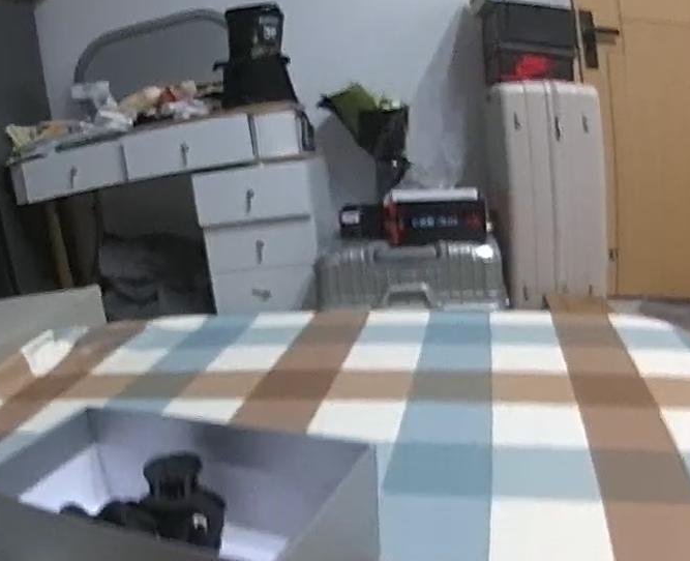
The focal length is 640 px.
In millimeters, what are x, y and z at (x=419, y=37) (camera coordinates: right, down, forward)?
(272, -850, 2096)

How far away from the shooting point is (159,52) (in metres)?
2.131

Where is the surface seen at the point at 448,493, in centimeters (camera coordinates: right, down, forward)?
(6.0, 11.7, 34.3)

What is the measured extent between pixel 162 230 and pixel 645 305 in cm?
175.7

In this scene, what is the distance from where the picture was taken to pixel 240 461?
0.307 meters

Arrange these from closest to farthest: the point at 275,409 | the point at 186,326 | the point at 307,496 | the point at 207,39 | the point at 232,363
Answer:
the point at 307,496 → the point at 275,409 → the point at 232,363 → the point at 186,326 → the point at 207,39

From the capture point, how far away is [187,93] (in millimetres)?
1963

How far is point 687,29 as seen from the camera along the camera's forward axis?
1956mm

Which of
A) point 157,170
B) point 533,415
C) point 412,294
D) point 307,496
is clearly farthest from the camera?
point 157,170

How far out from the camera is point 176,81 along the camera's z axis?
7.047 ft

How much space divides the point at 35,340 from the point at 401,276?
41.59 inches

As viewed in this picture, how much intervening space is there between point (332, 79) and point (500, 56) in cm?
64.3

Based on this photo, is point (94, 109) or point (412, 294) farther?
point (94, 109)

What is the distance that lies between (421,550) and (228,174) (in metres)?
1.630

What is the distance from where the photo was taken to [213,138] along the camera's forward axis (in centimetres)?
178.2

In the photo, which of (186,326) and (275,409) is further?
(186,326)

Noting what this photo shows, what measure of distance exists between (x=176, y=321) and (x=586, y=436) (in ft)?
1.633

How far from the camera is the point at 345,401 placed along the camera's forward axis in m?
0.475

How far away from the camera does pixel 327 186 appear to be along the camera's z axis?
2140 millimetres

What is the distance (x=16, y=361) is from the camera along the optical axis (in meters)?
0.594

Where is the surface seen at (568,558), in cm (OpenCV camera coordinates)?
(11.3, 12.7, 27.6)

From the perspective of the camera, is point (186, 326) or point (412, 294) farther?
point (412, 294)

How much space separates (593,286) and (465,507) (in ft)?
5.043
